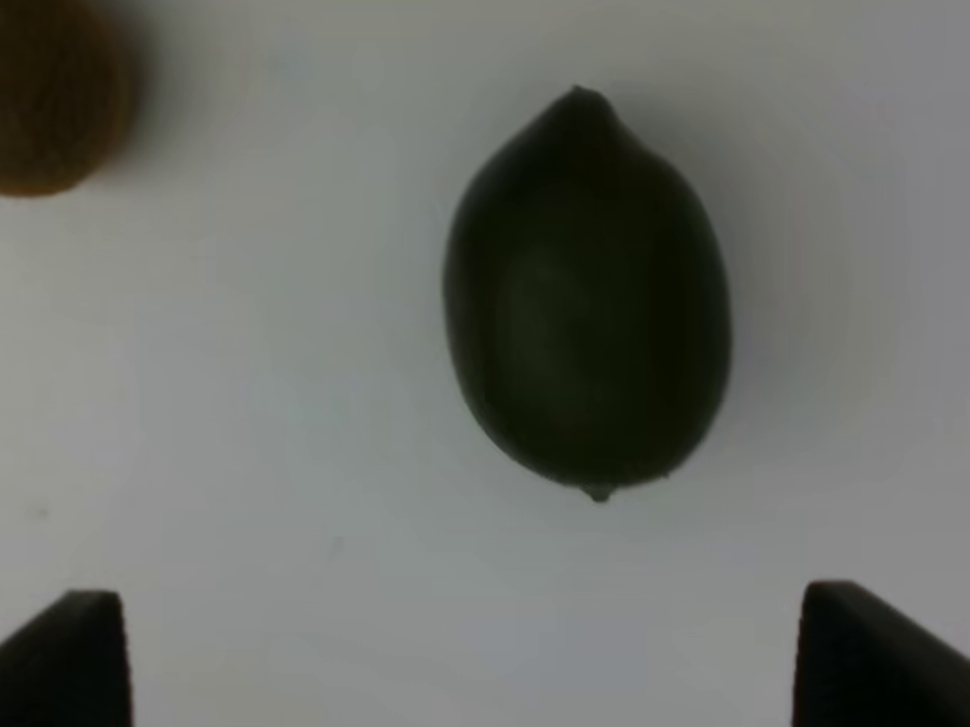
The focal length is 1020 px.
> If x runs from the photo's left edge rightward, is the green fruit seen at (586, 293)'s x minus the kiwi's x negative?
No.
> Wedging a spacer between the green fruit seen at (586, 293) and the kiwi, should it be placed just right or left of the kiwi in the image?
Right.
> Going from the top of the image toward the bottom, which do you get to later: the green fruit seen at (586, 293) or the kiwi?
The green fruit.
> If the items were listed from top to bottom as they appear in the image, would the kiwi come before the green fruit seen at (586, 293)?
Yes.
